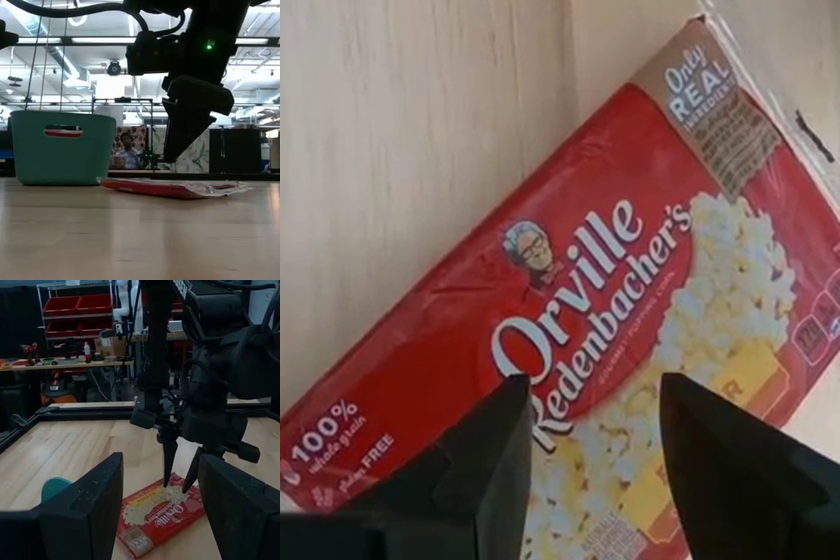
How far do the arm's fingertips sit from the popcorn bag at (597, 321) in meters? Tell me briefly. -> The straight-line distance between the gripper tips and the popcorn bag at (597, 321) is 0.029 metres.
